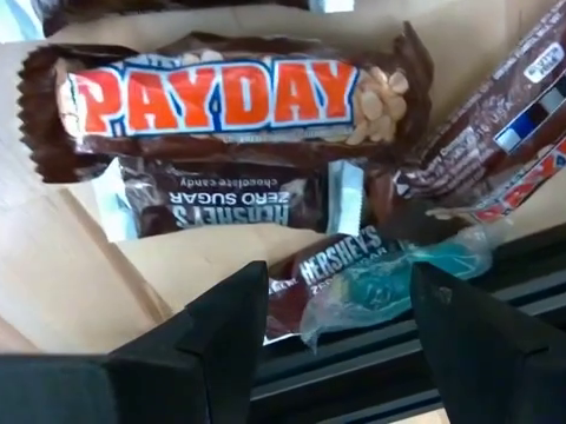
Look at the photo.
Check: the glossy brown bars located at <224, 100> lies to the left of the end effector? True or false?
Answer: true
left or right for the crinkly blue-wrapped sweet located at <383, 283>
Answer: right
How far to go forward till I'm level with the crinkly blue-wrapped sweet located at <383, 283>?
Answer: approx. 1.9 centimeters
